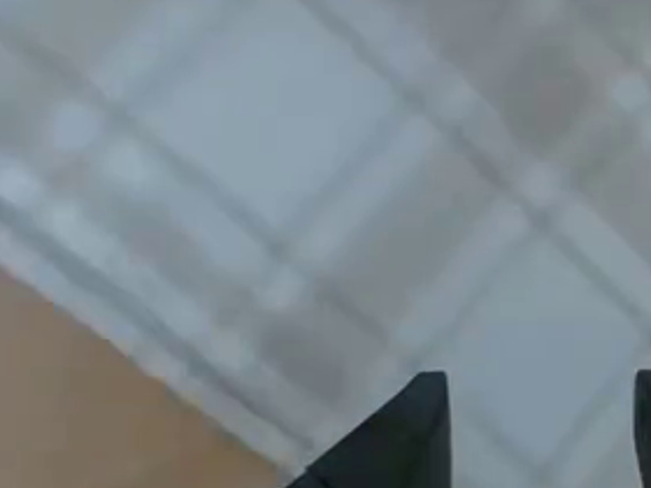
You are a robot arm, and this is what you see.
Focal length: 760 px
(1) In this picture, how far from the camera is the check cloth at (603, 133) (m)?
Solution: 0.160 meters.
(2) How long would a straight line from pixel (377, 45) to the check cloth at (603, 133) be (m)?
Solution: 0.053 meters.
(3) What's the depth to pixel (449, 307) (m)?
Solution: 0.157 meters.
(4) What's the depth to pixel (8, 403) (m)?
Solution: 0.151 meters.
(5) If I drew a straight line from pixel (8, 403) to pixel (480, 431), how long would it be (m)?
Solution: 0.092 meters.
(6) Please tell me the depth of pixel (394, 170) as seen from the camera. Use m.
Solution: 0.156 meters.
